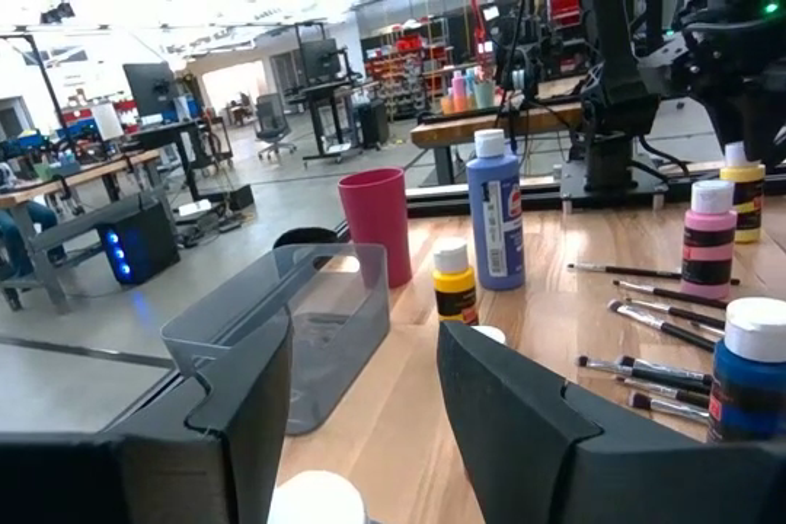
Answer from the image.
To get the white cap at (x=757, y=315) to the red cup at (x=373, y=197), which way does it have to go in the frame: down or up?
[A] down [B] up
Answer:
[B]
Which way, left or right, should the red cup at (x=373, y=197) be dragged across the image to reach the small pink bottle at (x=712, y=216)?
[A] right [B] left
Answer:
[A]
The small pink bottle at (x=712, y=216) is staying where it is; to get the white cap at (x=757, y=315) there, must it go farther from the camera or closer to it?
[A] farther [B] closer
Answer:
[A]
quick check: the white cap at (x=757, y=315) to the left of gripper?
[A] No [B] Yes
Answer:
[A]
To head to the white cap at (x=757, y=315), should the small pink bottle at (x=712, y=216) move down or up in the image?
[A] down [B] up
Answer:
[A]
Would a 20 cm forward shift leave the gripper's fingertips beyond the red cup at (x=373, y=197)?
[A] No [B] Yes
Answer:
[A]
